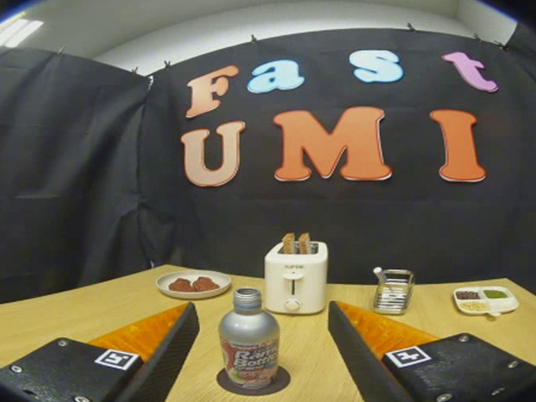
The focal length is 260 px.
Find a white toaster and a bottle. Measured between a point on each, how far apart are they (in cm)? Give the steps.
White toaster: at (296, 270), depth ≈ 50.0 cm
Bottle: at (250, 327), depth ≈ 24.1 cm
Gap across the image ≈ 8.6 cm
Depth gap = 50.0 − 24.1 = 25.9 cm
Total distance = √(gap across the image² + depth gap²) = √(8.6² + 25.9²) = 27.3 cm
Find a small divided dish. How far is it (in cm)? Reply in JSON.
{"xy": [468, 298], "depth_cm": 42.3}
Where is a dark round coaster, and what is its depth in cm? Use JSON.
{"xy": [281, 381], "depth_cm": 27.8}
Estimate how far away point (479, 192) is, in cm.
54.3
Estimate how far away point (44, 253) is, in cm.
62.8
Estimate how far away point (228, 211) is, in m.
0.908
